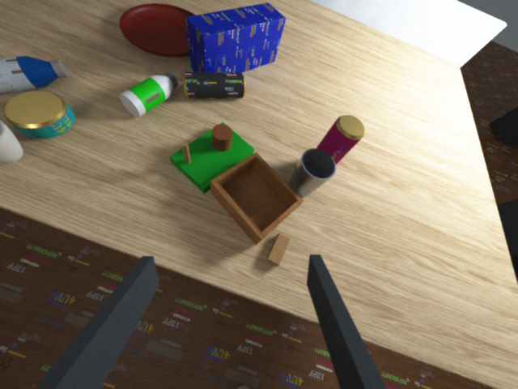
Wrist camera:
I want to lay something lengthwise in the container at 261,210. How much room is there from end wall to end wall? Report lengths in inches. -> 4.4
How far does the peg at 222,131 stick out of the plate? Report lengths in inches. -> 1.4
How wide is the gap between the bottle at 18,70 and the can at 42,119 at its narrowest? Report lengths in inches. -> 1.2
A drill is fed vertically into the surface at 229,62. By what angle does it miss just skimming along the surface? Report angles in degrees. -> 0
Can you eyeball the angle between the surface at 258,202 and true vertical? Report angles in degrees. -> 90
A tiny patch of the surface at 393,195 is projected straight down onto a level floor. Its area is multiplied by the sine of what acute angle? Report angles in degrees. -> 90
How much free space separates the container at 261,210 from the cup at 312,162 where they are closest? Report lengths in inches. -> 0.7
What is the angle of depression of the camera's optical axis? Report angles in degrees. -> 62
